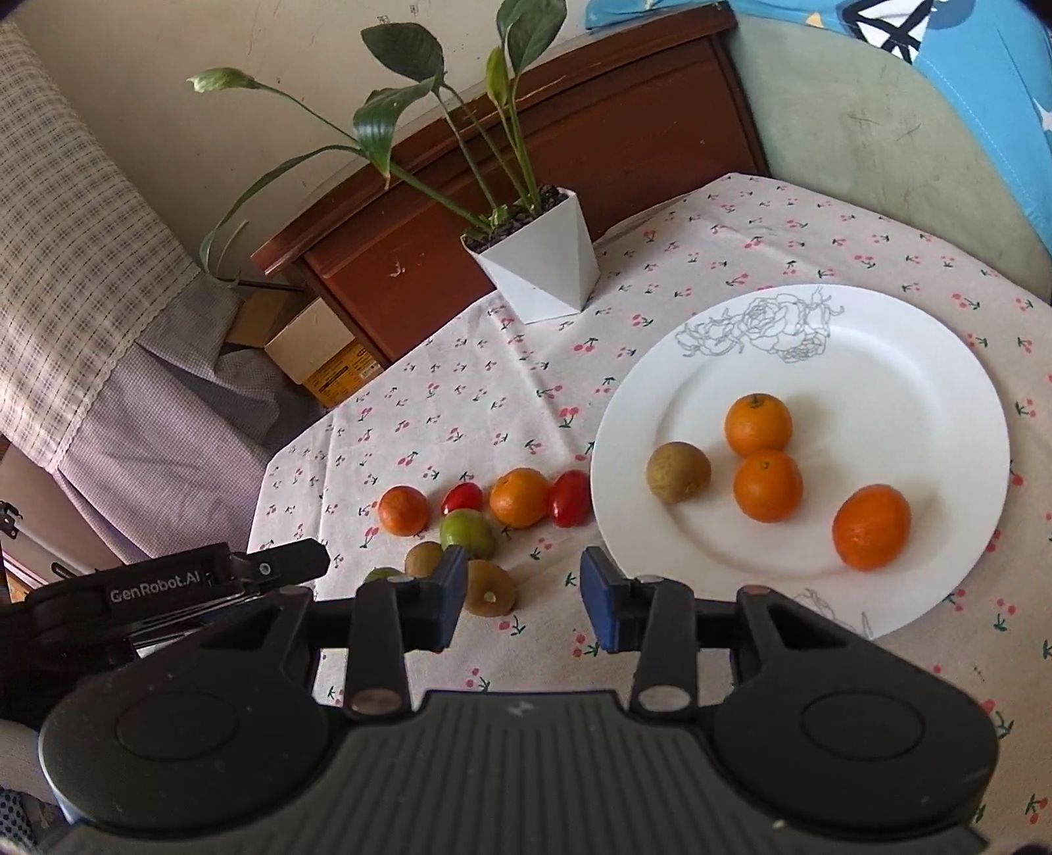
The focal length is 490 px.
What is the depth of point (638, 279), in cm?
37.0
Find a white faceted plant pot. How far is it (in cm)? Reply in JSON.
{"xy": [542, 268], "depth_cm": 35.0}
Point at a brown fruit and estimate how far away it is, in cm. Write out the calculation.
Pixel: (677, 467)
Edges: (647, 485), (706, 456)
Span in the image = sqrt((706 - 647)**2 + (485 - 456)**2) = 66 px
Actual span ~ 2.9 cm
Distance = focal length * actual span / span in the image = 490 * 2.9 / 66 = 21.5 cm
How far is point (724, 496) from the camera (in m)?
0.206
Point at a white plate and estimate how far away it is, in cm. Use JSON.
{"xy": [889, 399], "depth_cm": 18.4}
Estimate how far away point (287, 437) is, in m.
0.608
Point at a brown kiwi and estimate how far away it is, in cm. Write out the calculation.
Pixel: (491, 589)
Edges: (488, 617), (494, 564)
Span in the image = sqrt((494 - 488)**2 + (617 - 564)**2) = 53 px
Actual span ~ 2.5 cm
Distance = focal length * actual span / span in the image = 490 * 2.5 / 53 = 23.1 cm
